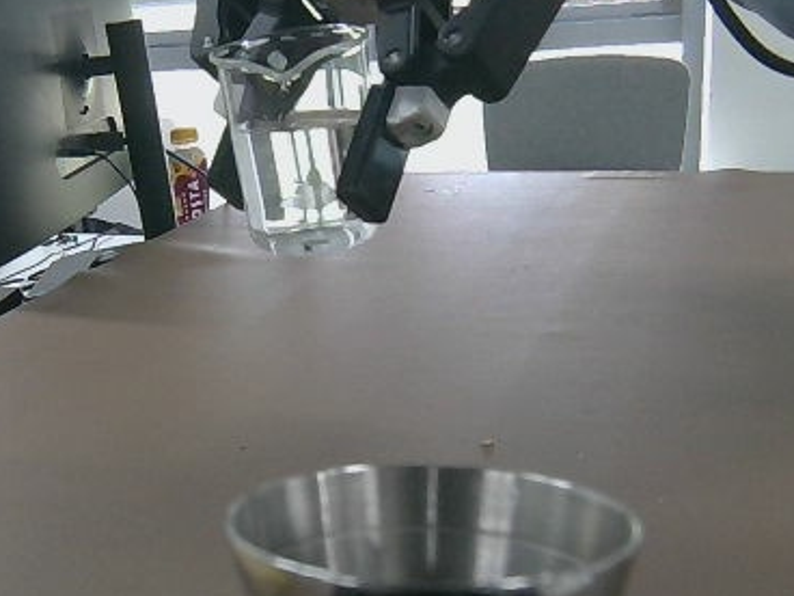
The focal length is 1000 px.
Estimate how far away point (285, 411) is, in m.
0.66
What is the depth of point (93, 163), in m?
1.17
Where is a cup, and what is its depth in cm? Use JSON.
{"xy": [294, 83], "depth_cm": 30.2}
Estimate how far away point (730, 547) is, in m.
0.47
